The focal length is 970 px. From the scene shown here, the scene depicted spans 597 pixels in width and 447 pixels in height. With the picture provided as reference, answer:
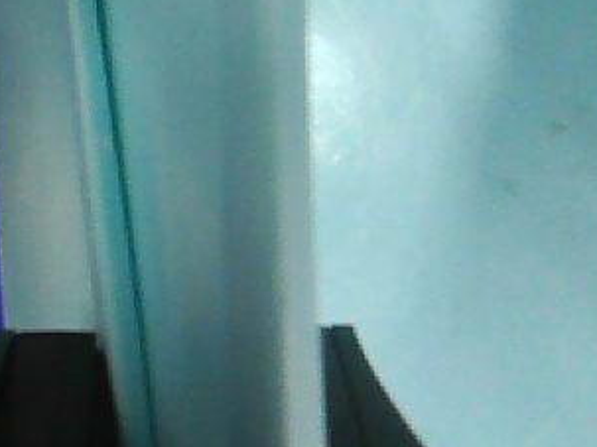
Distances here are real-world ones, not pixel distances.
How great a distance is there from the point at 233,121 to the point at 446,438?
0.138 meters

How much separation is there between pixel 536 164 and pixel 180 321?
14.3 centimetres

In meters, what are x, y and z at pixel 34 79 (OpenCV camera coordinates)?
(-0.044, -0.024, 0.160)

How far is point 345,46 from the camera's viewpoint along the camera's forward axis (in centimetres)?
21.6

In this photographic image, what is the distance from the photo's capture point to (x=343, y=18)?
214mm

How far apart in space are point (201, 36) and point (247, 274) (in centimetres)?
2.4

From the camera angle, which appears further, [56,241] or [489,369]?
[489,369]

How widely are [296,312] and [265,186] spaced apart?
0.011 meters

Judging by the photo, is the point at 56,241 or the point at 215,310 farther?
the point at 56,241

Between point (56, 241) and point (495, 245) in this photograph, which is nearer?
point (56, 241)

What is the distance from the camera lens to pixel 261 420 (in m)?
0.089

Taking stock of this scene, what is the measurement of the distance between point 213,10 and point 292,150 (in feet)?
0.061

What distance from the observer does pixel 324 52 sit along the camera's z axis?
0.706 feet

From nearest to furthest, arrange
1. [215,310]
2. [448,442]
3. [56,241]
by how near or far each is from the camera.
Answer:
1. [215,310]
2. [56,241]
3. [448,442]

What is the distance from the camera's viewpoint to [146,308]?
10.9 centimetres

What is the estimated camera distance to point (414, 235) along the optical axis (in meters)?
0.218

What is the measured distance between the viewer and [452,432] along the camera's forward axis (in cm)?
21.2

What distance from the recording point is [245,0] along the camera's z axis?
0.280ft

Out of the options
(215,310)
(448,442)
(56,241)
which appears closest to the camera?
(215,310)

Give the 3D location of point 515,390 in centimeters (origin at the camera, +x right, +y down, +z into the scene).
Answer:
(4.5, 3.4, 22.1)

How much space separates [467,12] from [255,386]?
0.152 meters

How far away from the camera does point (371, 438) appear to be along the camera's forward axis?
0.091 meters

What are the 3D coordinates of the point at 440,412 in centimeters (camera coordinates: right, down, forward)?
(2.8, 3.8, 21.2)
